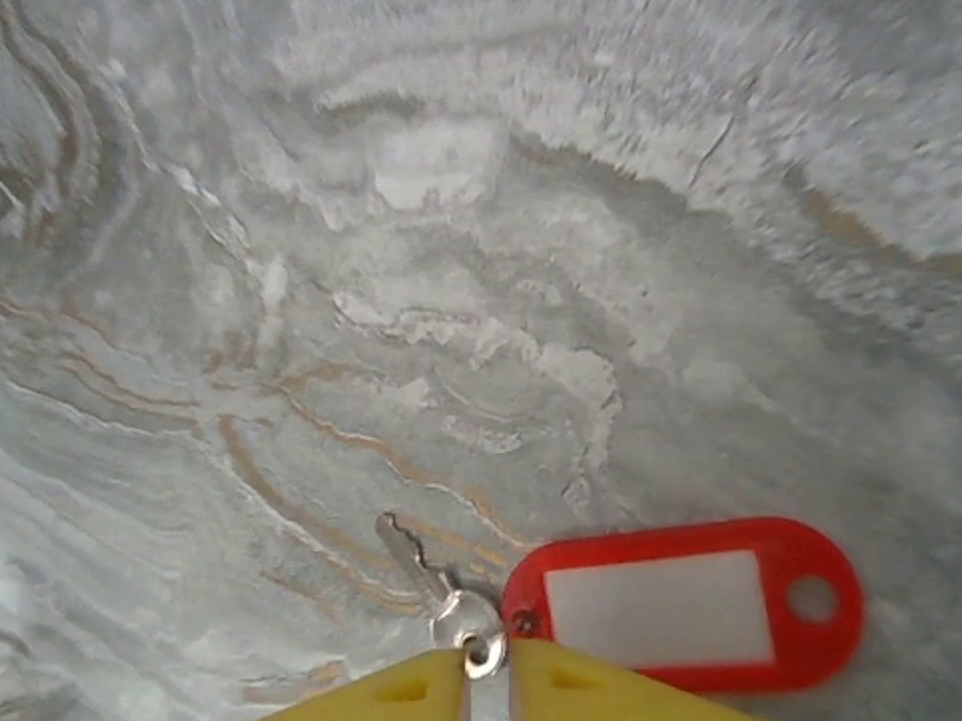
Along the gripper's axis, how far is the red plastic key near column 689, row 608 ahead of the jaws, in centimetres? Approx. 1.4 cm.
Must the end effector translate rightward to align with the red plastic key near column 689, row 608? yes
